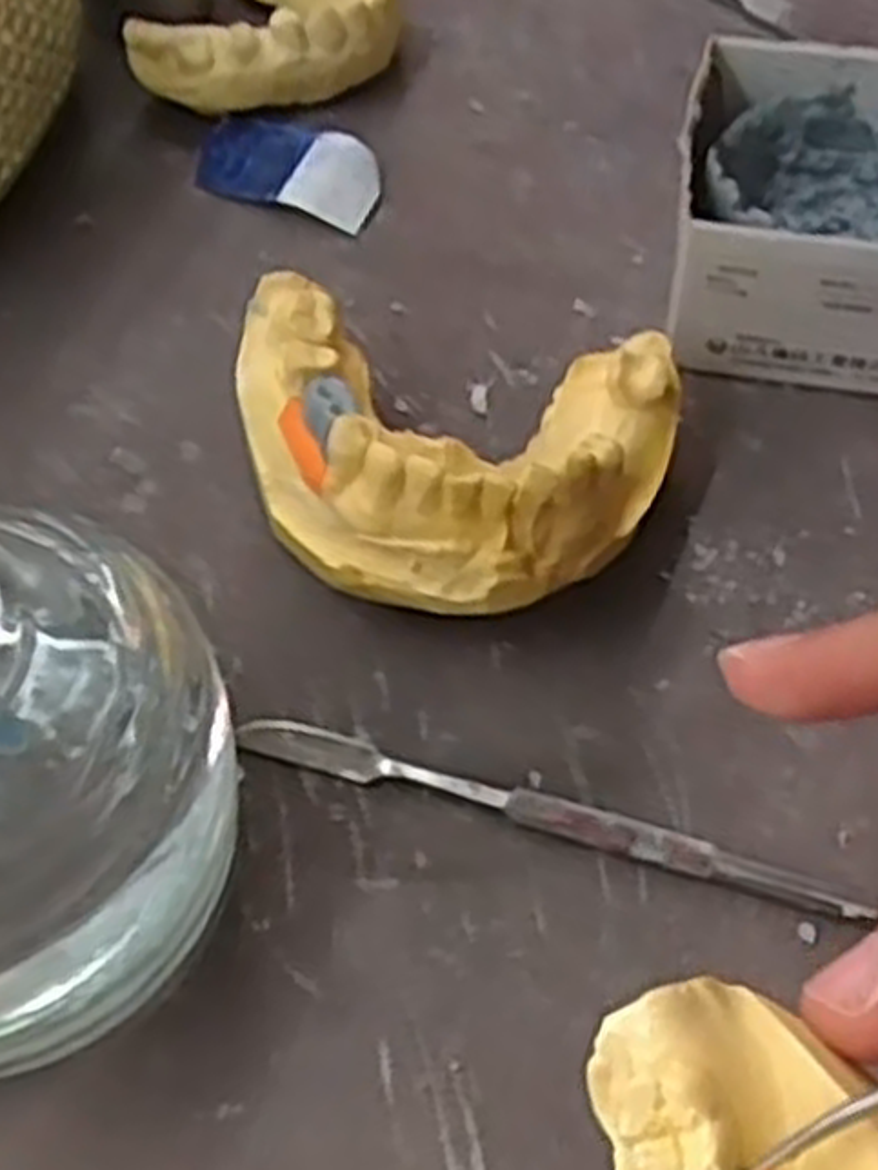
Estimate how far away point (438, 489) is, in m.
0.207
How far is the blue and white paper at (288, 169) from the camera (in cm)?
29.2
